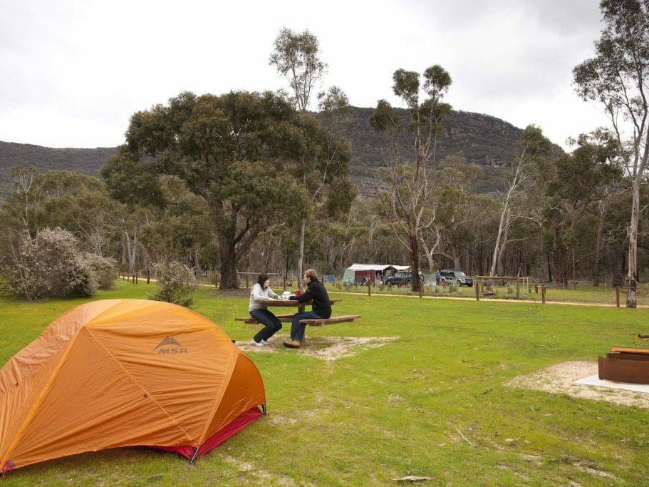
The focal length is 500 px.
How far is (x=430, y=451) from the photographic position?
4.89 meters

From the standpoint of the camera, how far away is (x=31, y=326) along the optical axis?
42.3ft

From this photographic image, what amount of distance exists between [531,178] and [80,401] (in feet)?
153

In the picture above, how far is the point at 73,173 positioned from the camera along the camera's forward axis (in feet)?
192

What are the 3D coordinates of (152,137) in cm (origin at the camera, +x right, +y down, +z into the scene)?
(-957, -586, 2788)

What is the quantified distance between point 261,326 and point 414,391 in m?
7.26

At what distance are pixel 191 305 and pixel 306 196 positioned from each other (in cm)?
1011

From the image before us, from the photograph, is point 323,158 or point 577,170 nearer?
point 323,158

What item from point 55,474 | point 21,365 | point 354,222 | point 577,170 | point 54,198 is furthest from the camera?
point 354,222

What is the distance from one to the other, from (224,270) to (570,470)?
26191 millimetres

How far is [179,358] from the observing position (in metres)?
5.32

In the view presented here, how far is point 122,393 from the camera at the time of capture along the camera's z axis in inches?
191

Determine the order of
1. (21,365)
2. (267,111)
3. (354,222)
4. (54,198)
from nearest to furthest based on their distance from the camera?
(21,365) → (267,111) → (54,198) → (354,222)

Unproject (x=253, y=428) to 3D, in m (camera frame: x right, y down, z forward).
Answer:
(-0.78, 2.01, 5.46)

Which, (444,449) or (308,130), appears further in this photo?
(308,130)

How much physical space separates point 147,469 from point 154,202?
25.5 metres

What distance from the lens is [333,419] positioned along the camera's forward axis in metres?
5.69

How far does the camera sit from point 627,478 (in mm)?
4378

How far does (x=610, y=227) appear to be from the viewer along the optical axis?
47401 millimetres

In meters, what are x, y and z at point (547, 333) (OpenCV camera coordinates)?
(5.57, 2.24, 12.39)

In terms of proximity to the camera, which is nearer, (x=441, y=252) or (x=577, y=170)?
(x=577, y=170)

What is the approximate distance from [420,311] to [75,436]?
579 inches

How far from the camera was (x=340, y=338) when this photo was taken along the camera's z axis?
11.3 m
